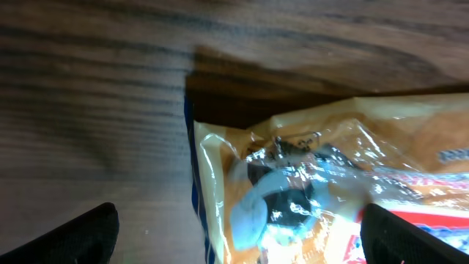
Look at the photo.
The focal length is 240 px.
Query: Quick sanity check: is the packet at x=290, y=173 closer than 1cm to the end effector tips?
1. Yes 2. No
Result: 2
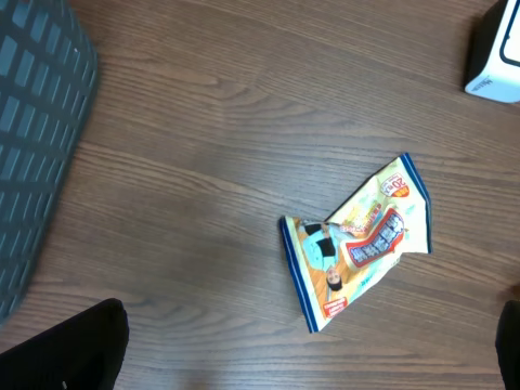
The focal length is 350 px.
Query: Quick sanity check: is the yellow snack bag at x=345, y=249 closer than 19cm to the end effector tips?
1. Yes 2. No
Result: 2
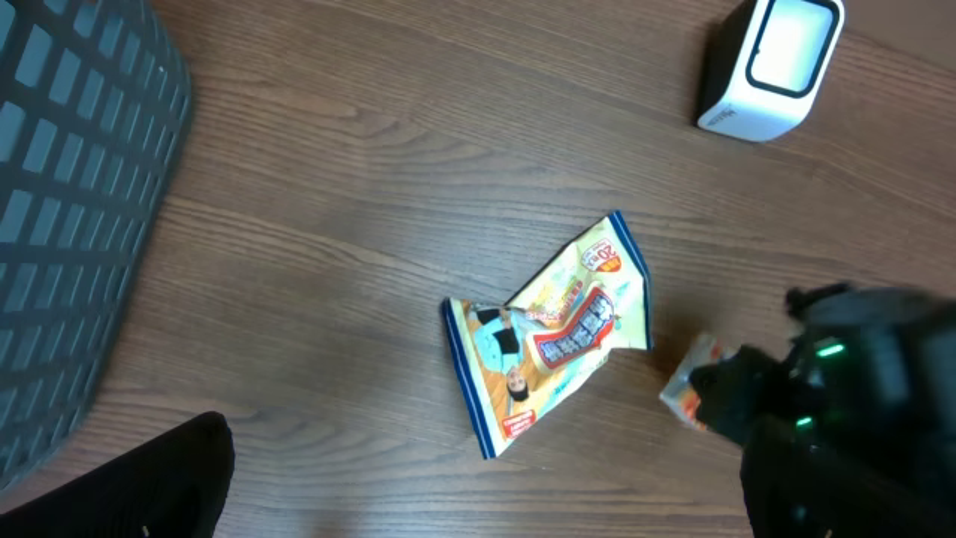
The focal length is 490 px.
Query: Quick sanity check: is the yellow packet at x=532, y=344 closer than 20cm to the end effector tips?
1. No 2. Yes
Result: 1
